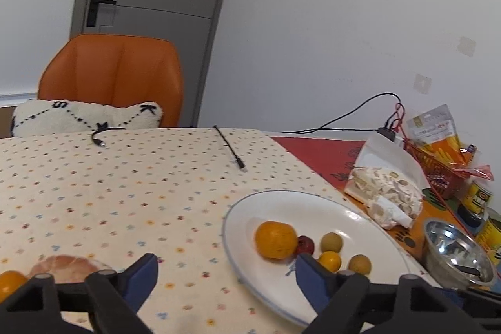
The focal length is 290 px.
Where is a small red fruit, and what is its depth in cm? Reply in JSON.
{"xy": [304, 243], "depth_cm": 29.2}
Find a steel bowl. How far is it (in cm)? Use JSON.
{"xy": [454, 250], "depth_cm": 34.5}
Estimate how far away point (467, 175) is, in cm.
56.4
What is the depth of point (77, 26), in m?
1.245
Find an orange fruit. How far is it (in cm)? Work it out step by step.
Position in the image: (276, 239)
Edges: (255, 240), (297, 240)
Apparent span = 297 - 255 = 42 px
True span ≈ 4.1 cm
Distance = focal length * true span / apparent span = 290 * 4.1 / 42 = 28.3 cm
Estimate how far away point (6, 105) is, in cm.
118.1
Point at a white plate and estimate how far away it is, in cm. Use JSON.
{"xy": [313, 216], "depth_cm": 35.0}
